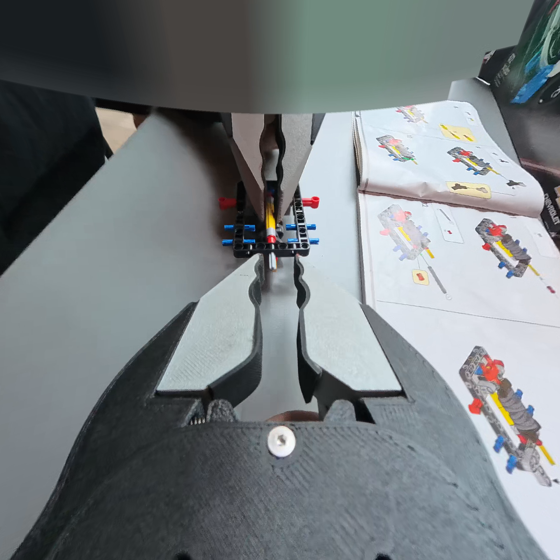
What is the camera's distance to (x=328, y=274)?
0.661 feet

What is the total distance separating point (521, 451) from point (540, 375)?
5.7 centimetres

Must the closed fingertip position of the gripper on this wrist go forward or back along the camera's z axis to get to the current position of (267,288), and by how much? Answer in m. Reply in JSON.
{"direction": "forward", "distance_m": 0.038}

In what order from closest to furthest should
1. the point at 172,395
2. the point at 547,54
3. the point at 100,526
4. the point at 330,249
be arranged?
the point at 100,526
the point at 172,395
the point at 330,249
the point at 547,54

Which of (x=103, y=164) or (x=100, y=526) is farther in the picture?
(x=103, y=164)

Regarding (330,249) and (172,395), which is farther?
(330,249)

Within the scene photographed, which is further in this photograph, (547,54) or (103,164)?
(547,54)

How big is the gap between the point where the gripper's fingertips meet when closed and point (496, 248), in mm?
218

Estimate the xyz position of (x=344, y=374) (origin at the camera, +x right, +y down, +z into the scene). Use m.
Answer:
(0.019, 0.027, 0.068)

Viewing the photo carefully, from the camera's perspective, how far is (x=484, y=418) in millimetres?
149

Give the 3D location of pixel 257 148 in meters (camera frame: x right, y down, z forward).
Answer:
(-0.017, -0.098, 0.176)

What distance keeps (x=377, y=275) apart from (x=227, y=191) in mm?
169

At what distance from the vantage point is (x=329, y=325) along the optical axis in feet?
0.28

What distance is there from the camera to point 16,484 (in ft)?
0.40

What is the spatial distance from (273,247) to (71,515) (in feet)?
0.48

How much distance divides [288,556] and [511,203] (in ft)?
1.11

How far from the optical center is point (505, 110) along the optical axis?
14.41 inches

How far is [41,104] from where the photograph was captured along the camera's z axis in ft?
0.65

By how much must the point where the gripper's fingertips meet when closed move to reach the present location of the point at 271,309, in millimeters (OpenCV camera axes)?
(-6, 37, 29)

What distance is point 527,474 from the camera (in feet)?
0.45

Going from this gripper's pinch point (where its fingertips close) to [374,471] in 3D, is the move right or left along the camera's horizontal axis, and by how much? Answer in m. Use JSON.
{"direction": "right", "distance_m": 0.019}

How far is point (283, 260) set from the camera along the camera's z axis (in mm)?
205

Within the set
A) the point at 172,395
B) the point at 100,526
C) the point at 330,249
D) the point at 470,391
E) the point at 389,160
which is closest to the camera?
the point at 100,526

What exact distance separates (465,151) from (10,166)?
1.545 ft

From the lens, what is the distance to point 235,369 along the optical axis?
2.70 inches

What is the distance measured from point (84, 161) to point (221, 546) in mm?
328

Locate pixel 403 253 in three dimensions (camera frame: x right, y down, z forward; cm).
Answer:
(11.2, -2.4, 21.3)
